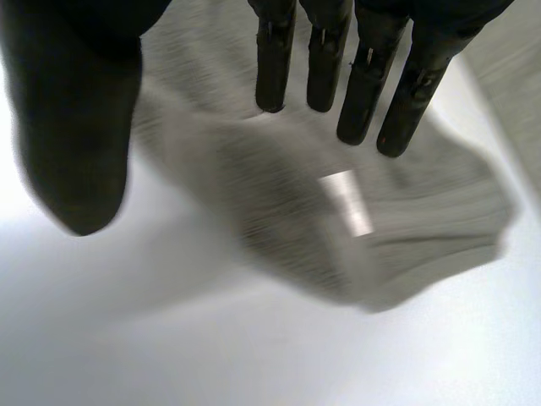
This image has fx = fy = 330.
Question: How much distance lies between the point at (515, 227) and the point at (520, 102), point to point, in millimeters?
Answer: 225 mm.

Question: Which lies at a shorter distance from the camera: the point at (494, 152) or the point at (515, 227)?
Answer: The point at (515, 227).

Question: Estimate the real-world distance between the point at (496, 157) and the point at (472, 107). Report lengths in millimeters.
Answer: 96 mm.

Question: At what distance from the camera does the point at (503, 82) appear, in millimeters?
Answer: 565 mm.

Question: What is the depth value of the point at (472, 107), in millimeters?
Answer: 567 mm.

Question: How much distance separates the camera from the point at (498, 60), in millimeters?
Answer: 569 mm.

